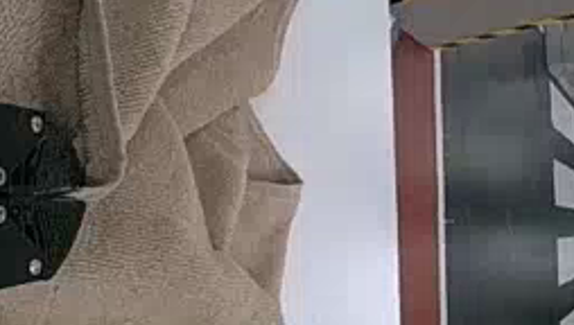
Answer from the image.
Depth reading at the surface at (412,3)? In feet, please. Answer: about 7.7 ft
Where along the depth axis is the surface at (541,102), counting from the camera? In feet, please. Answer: about 18.6 ft
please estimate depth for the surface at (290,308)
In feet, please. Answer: about 1.2 ft
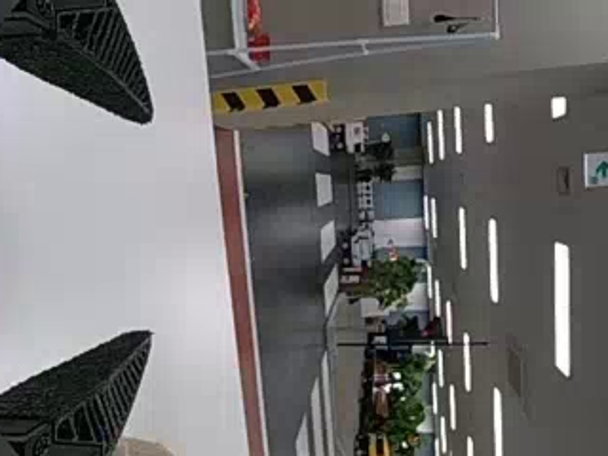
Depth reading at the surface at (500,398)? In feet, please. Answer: about 19.9 ft
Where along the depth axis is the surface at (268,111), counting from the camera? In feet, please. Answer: about 7.8 ft
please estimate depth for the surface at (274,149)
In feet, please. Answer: about 14.3 ft
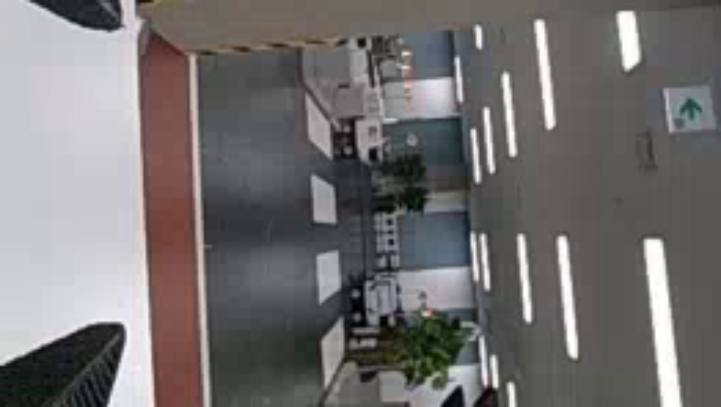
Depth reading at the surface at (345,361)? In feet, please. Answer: about 27.3 ft
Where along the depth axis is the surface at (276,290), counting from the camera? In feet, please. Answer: about 16.1 ft
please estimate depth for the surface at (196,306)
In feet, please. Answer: about 10.2 ft
